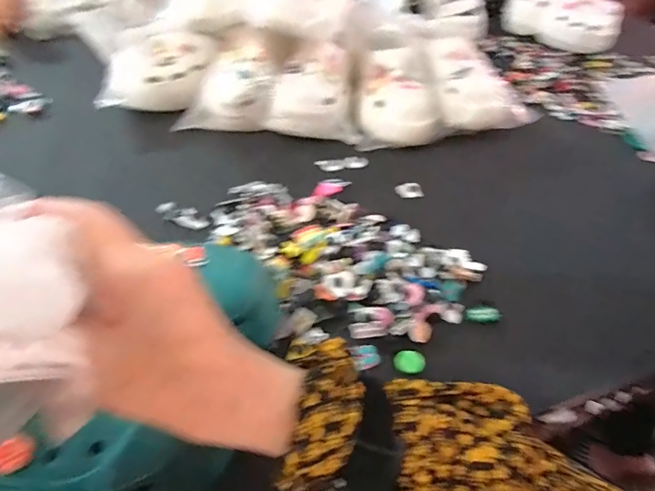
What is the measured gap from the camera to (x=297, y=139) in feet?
2.211

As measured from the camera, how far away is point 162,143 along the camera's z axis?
0.663 metres

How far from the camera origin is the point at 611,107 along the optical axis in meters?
0.732

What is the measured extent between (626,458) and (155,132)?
4.020 ft

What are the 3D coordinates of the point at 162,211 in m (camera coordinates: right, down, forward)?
(-0.214, -0.045, 0.546)

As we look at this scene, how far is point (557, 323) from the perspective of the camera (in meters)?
0.522

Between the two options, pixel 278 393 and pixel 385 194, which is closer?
pixel 278 393

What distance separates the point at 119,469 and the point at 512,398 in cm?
25.5

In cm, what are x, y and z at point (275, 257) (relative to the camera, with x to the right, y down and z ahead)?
(-5.9, 1.4, 47.1)

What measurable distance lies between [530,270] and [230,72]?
557mm

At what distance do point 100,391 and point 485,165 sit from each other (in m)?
0.618

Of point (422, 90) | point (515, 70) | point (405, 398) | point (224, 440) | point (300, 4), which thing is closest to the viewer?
point (224, 440)

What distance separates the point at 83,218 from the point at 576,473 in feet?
0.970

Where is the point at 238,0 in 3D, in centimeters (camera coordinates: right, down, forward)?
(-12.3, -34.8, 57.6)

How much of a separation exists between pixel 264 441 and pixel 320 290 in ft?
0.831

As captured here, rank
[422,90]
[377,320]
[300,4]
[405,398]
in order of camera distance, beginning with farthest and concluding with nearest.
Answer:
1. [422,90]
2. [300,4]
3. [377,320]
4. [405,398]

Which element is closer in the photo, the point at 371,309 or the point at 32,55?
the point at 371,309

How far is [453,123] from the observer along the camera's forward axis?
2.051 ft

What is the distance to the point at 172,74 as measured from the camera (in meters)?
0.693

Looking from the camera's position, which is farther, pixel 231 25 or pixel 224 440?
pixel 231 25

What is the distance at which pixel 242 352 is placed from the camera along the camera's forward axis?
0.191 meters

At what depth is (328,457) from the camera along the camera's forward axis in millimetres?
184

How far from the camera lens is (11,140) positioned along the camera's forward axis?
0.664m
